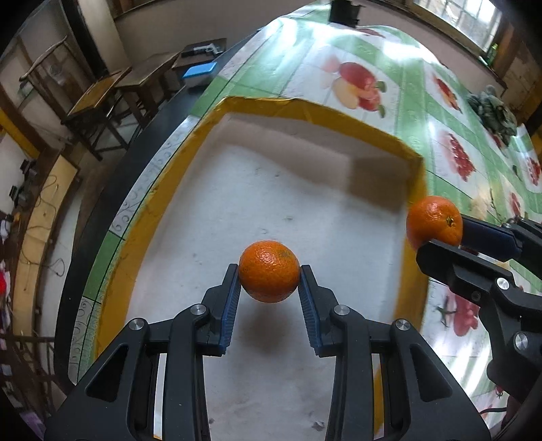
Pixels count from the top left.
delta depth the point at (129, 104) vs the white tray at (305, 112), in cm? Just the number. 72.6
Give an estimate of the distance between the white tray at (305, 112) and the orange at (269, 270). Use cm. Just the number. 12.6
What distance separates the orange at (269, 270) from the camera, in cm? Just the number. 10.1
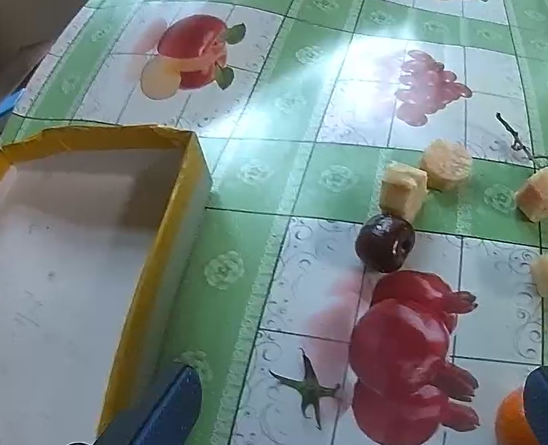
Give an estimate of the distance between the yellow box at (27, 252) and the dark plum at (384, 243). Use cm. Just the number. 23.4
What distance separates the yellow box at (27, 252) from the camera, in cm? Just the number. 25.6
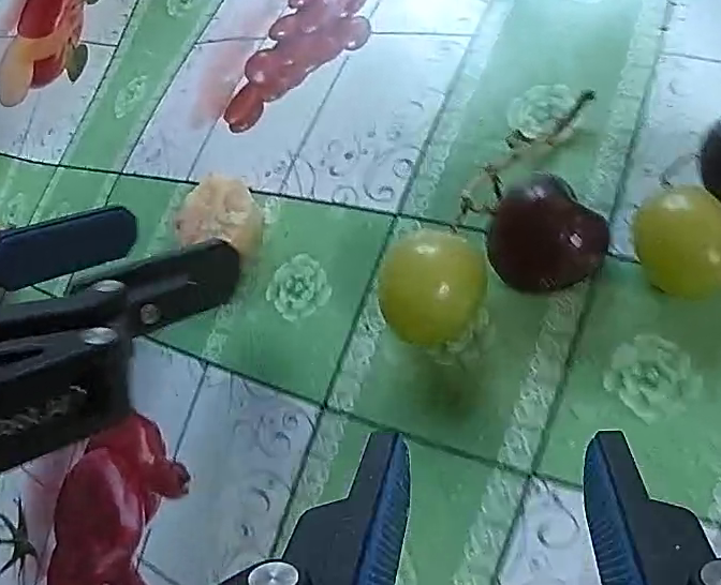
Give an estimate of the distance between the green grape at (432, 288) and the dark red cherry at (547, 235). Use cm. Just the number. 3.0
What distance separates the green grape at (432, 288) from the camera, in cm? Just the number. 15.5
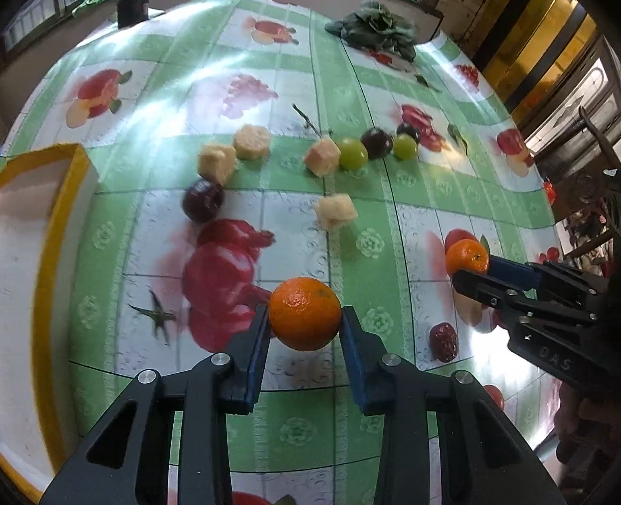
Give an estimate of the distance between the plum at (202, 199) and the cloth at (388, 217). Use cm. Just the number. 13.8
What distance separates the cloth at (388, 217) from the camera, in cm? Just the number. 19.1
